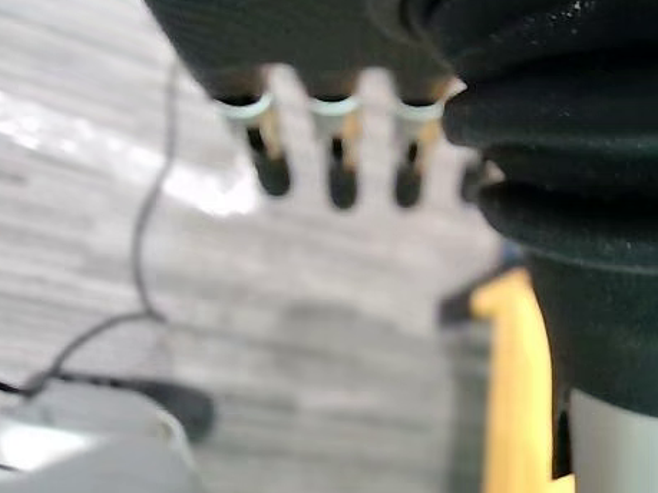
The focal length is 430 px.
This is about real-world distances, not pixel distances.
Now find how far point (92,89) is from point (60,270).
roughly 24.0 cm

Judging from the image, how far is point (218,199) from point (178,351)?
roughly 20.3 cm

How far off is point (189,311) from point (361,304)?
roughly 22.5 cm

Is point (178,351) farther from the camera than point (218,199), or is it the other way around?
point (218,199)

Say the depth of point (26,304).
roughly 48.1 cm

